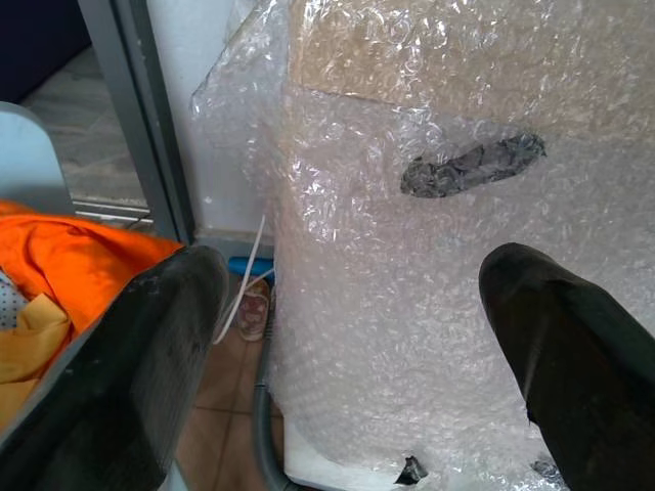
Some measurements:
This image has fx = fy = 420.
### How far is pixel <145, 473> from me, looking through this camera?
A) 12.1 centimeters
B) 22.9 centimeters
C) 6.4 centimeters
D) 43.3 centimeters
C

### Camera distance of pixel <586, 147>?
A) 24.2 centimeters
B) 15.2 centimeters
B

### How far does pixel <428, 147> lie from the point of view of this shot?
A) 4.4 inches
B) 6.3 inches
B

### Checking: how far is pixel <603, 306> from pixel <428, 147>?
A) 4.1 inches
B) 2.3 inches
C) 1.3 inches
A

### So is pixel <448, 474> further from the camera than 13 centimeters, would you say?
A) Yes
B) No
A

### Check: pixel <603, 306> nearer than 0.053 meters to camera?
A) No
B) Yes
A

